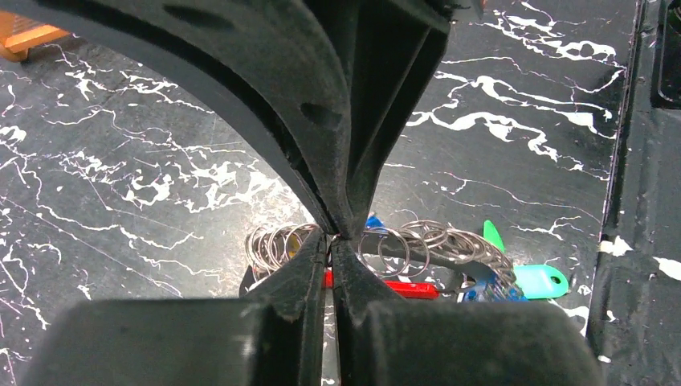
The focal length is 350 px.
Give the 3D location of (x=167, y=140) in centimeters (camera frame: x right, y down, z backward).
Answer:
(-15.2, -5.1, -31.4)

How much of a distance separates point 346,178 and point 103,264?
0.832 ft

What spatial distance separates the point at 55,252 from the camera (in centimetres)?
27.6

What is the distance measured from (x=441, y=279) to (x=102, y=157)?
310mm

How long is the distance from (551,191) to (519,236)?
0.142 feet

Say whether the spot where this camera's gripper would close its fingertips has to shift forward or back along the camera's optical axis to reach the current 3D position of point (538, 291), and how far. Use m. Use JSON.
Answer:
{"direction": "forward", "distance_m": 0.056}

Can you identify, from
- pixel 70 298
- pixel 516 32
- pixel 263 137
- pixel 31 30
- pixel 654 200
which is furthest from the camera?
pixel 31 30

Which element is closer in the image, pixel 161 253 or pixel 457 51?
pixel 161 253

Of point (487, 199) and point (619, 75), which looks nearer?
point (487, 199)

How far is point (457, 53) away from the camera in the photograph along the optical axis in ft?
1.03

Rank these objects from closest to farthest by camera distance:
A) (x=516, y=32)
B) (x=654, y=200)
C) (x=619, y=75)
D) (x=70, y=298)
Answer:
(x=654, y=200) → (x=70, y=298) → (x=619, y=75) → (x=516, y=32)

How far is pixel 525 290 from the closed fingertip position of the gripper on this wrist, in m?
0.13

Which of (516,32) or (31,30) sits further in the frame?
(31,30)

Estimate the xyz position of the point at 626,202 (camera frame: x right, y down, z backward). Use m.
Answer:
(0.200, 0.004, -0.234)

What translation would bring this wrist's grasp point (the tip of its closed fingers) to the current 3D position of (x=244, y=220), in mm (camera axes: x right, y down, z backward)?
(-66, 1, -115)

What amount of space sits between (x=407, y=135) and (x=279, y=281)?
217 mm

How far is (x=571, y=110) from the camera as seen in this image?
27.1cm

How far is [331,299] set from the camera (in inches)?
8.98

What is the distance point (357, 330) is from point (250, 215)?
0.23m

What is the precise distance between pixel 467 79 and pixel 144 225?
296mm

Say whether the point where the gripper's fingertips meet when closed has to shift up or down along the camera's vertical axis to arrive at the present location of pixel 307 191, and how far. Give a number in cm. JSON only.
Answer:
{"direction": "up", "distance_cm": 1.9}

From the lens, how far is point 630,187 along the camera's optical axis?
23.8 centimetres

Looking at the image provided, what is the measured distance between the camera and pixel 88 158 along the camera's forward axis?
0.32 m

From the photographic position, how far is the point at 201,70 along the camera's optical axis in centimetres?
6.2

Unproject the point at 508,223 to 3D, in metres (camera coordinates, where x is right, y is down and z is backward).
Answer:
(0.119, 0.018, -0.236)

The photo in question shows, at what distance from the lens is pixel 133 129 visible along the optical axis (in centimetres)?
32.7

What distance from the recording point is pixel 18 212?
29.9cm
